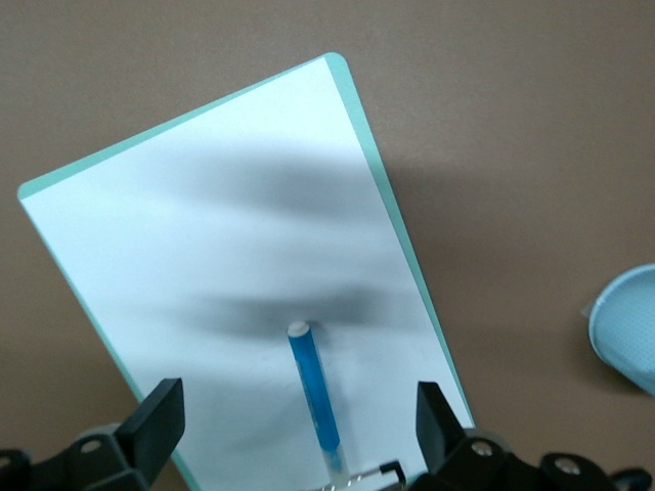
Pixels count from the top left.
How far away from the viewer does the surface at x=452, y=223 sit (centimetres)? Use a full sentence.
The surface at x=452, y=223 lies at roughly 26.0 centimetres from the camera.
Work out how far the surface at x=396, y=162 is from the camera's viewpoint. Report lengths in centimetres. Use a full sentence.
Seen from the camera, the surface at x=396, y=162 lies at a depth of 25.0 centimetres.
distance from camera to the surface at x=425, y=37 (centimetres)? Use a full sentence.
The range from the camera to the surface at x=425, y=37 is 23.3 centimetres.
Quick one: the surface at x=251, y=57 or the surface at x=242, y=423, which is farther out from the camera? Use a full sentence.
In terms of distance to the camera, between the surface at x=242, y=423 and the surface at x=251, y=57 the larger belongs to the surface at x=242, y=423.
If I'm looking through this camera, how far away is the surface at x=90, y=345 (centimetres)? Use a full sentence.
The estimated depth of the surface at x=90, y=345 from the camera is 27.7 centimetres.
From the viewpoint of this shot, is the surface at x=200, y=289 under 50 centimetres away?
yes
